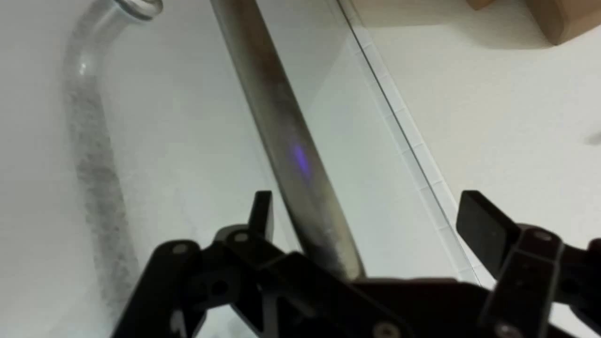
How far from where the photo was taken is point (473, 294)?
93 millimetres

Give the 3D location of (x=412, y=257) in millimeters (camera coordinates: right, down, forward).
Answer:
(299, 235, 932)

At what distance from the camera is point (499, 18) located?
0.863 metres

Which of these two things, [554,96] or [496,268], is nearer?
[496,268]

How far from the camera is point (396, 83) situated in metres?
0.976

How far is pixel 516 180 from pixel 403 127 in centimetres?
30.9

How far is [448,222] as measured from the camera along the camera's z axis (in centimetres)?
91.7

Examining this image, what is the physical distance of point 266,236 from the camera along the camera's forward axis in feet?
0.424

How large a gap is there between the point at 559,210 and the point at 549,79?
1.026 feet

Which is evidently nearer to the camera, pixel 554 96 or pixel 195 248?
pixel 195 248

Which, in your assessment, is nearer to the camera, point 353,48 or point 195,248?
point 195,248

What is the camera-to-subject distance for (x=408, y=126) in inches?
37.92

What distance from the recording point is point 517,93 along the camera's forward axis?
848mm

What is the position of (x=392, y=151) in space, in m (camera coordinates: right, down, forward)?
(0.262, -0.055, 1.000)

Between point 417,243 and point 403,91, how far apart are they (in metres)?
0.425

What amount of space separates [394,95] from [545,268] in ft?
3.076

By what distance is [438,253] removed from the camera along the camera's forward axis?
947mm

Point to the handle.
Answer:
(287, 131)
